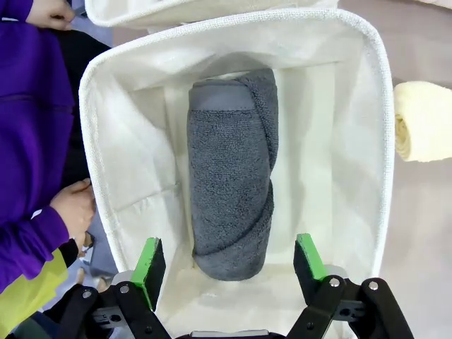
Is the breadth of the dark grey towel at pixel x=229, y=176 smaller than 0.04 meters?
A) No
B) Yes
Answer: A) No
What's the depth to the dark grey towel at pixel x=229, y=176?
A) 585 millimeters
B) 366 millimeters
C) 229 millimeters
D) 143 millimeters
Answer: C) 229 millimeters
